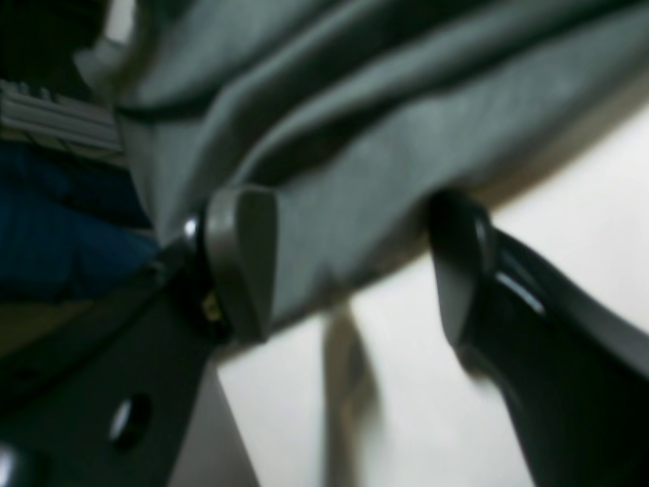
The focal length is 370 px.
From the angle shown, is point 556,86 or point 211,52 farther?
point 211,52

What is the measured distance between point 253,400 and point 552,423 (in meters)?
0.158

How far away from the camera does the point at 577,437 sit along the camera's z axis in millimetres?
59

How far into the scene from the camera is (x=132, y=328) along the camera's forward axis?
68mm

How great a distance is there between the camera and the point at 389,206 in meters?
0.133

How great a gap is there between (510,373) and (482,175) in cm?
6.0

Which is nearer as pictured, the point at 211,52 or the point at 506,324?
the point at 506,324

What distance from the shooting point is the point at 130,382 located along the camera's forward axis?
6.8 centimetres

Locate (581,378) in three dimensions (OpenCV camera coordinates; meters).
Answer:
(0.042, 0.022, 0.057)

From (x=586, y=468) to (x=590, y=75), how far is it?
8.8 centimetres

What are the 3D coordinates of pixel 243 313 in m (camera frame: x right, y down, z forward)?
(-0.020, 0.017, 0.093)

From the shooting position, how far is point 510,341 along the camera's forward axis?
75 mm

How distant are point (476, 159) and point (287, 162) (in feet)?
0.313

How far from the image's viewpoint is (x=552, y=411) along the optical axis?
64 mm

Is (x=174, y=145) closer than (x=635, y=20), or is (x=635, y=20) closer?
(x=635, y=20)

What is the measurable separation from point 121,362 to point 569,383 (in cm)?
7.7

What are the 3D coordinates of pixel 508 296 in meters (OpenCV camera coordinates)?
(0.038, 0.011, 0.073)

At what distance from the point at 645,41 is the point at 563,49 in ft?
0.058

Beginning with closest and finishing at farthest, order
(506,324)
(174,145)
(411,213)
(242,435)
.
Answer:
1. (506,324)
2. (411,213)
3. (242,435)
4. (174,145)

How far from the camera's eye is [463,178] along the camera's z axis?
0.113m

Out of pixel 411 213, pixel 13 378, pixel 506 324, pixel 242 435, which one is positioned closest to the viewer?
pixel 13 378

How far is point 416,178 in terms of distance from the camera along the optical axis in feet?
0.409

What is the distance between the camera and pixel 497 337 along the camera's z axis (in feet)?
0.259
